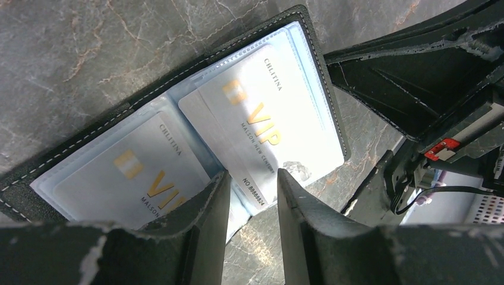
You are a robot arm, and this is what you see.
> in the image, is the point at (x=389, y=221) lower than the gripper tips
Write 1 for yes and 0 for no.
1
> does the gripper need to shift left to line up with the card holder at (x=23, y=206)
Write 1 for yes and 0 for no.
1
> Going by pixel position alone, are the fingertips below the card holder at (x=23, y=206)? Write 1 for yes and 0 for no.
0
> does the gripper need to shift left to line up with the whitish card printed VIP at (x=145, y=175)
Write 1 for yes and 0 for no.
1
